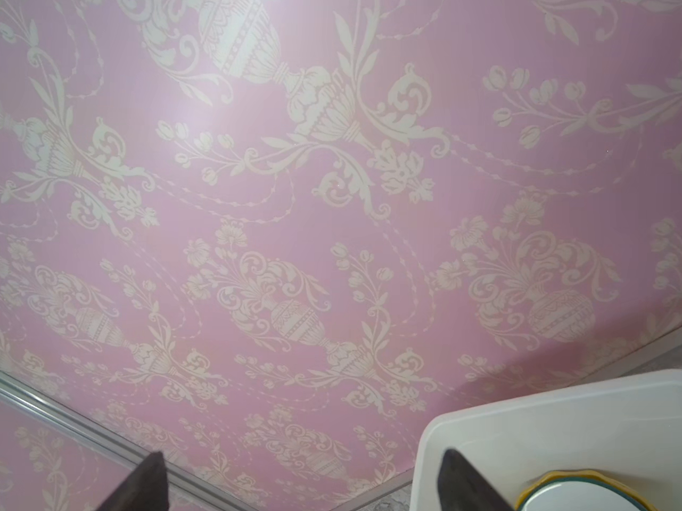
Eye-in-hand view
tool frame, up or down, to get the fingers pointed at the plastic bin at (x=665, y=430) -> In the gripper frame, pointing straight at the plastic bin at (x=665, y=430) requires the gripper to move down.
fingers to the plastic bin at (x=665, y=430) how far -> The gap between the jaw tips and the plastic bin is about 44.6 cm.
